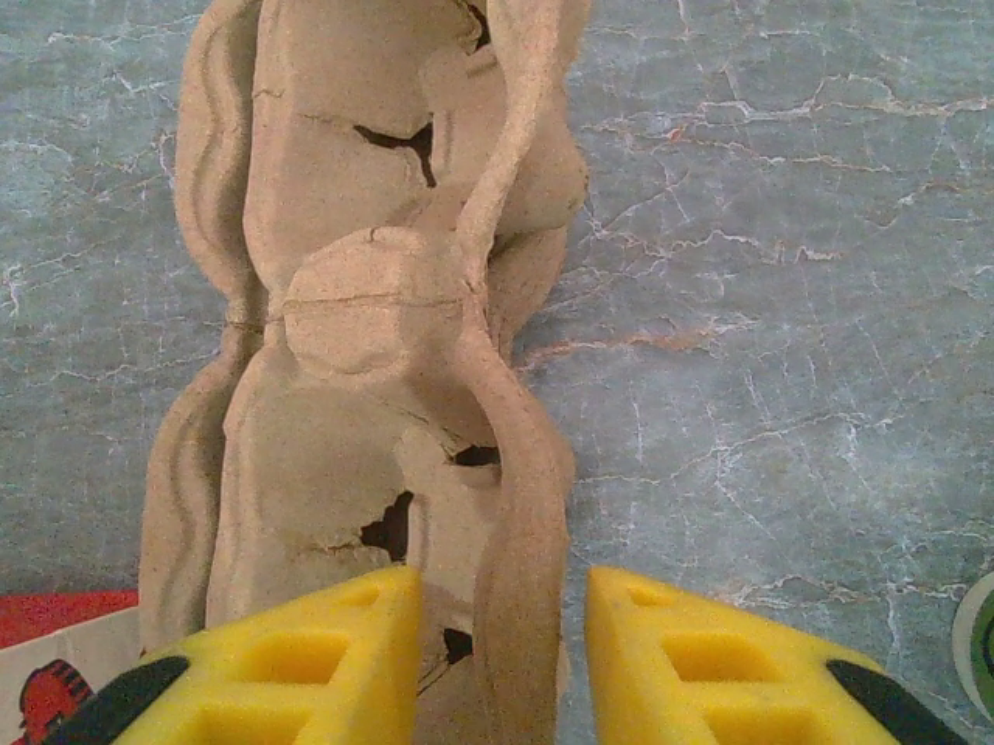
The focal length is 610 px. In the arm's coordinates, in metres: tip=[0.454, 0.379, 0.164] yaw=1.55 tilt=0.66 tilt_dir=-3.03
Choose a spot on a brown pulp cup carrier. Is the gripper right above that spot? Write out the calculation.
Brown pulp cup carrier: at (381, 174)
Where the gripper would land: (542, 533)
Offset right in the image ≈ -0.041 m
Offset up in the image ≈ 0.106 m
Image right, in the arm's axes = (cos(yaw), sin(yaw)) = (cos(1.55), sin(1.55)) = (0.021, 1.000)
Image up, in the arm's axes = (-sin(yaw), cos(yaw)) = (-1.000, 0.021)
Move = offset right × image right + offset up × image up = -0.041 × (0.021, 1.000) + 0.106 × (-1.000, 0.021) = (-0.107, -0.039) m
Target = tip + move = (0.454, 0.379) + (-0.107, -0.039) = (0.347, 0.340) m
Distance to move = √((-0.107)² + (-0.039)²) = 0.114 m
Lined up (within 0.02 m)? 0.114 ≥ 0.02, so no
